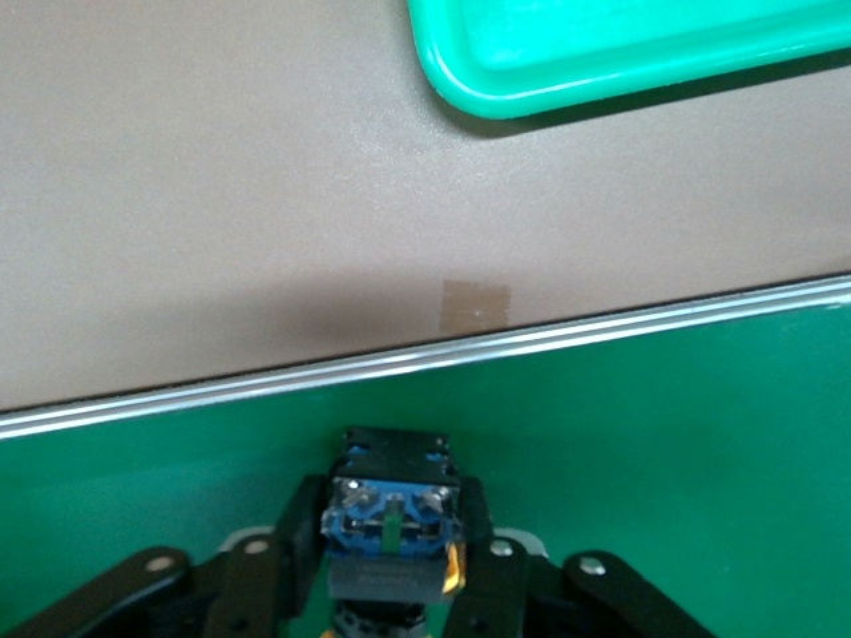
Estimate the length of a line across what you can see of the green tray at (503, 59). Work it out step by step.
True size ≈ 13.5 cm
Edge pixels: (420, 59), (791, 59)
Size in the image = 791 - 420 = 371 px
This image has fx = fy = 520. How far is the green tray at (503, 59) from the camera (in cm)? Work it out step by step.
Depth = focal length × true size / size in the image = 520 × 13.5 / 371 = 18.9 cm
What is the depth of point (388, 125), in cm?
20.8
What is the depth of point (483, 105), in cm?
18.4
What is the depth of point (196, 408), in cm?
15.9
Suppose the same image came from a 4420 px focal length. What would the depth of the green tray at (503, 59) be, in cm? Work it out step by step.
Depth = focal length × true size / size in the image = 4420 × 13.5 / 371 = 160.8 cm
